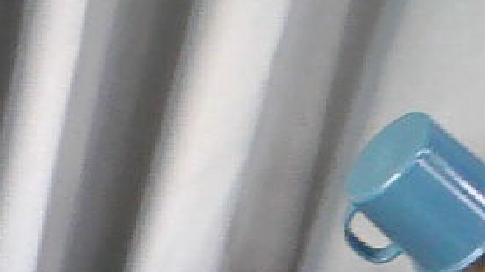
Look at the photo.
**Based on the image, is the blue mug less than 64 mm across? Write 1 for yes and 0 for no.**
0

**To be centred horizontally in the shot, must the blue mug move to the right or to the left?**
left

